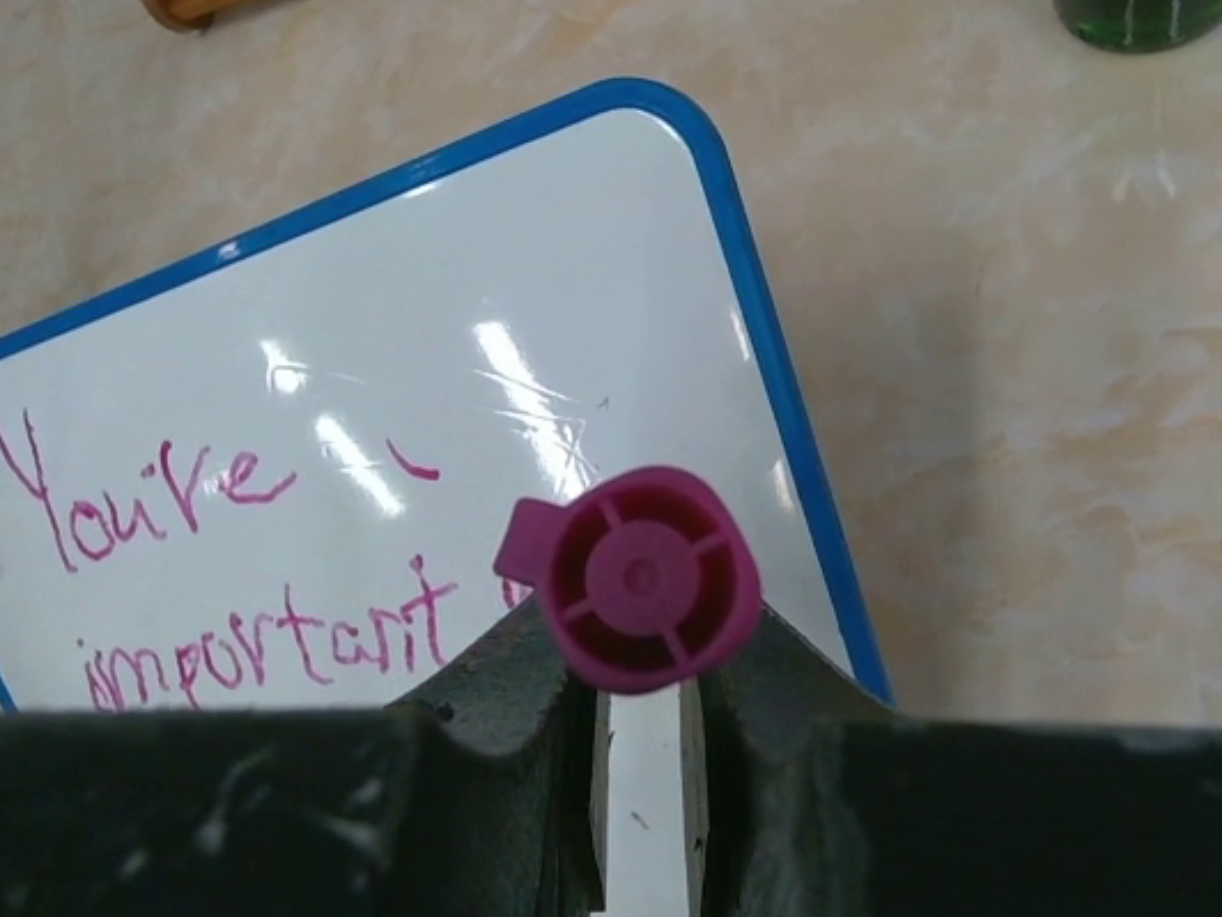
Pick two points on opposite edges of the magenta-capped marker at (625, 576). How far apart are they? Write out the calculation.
Actual span: about 1.7 cm
Endpoints: (554, 633), (720, 503)
Span in the image = sqrt((720 - 554)^2 + (633 - 503)^2) = 211 px
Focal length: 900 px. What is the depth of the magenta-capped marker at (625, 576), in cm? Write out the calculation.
Distance from the camera = focal length * actual span / span in the image = 900 * 1.7 / 211 = 7.3 cm
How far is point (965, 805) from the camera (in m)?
0.033
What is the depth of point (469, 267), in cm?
19.8
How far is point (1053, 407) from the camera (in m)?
0.268
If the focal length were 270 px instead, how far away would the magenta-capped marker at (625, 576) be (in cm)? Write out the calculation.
Distance from the camera = focal length * actual span / span in the image = 270 * 1.7 / 211 = 2.2 cm
